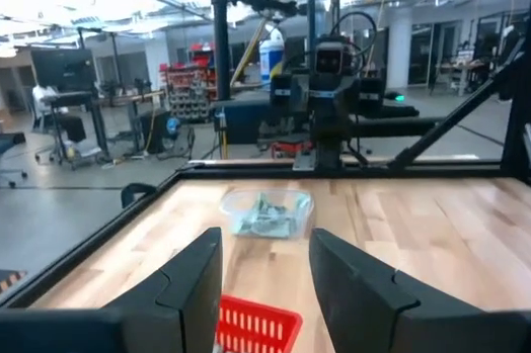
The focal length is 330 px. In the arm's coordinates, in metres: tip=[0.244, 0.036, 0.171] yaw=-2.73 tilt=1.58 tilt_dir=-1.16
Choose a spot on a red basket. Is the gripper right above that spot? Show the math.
Red basket: at (257, 330)
Going straight down, the gripper lands: below the image
Gap right in the image ≈ -0.006 m
Gap up in the image ≈ 0.132 m
Image right, in the arm's axes = (cos(yaw), sin(yaw)) = (cos(-2.73), sin(-2.73)) = (-0.916, -0.400)
Image up, in the arm's axes = (-sin(yaw), cos(yaw)) = (0.400, -0.916)
Move = gap right × image right + gap up × image up = -0.006 × (-0.916, -0.400) + 0.132 × (0.400, -0.916) = (0.058, -0.119) m
Target = tip + move = (0.244, 0.036) + (0.058, -0.119) = (0.302, -0.083) m
Length of the move = √(0.058² + (-0.119)²) = 0.132 m
Lined up (within 0.02 m)? 0.132 ≥ 0.02, so no
